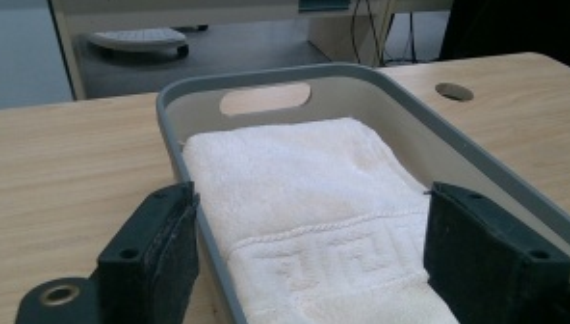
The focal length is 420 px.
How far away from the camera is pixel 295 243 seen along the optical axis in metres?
0.24

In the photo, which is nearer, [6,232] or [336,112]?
[6,232]

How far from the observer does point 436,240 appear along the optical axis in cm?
9.8

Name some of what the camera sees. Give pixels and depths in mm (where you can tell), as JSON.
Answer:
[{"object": "towel", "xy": [322, 218], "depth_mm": 258}, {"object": "bin", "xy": [534, 218]}]

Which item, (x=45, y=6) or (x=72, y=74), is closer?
(x=45, y=6)

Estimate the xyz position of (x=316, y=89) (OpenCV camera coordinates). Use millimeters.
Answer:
(28, -63, 376)

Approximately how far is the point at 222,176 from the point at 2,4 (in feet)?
3.98

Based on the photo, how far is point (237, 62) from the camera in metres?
1.93

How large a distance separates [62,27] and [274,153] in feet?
3.98

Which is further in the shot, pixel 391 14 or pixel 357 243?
pixel 391 14

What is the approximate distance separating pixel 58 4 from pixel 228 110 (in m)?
1.14

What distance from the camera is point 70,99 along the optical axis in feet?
4.47

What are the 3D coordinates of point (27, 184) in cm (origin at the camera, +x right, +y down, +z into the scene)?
(-21.6, 1.9, 34.1)

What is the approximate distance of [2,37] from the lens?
117.5 centimetres

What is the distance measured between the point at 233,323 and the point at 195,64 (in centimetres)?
182.4

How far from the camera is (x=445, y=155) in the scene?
30.6 centimetres

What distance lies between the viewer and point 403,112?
0.34m

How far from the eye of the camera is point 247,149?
1.001 ft
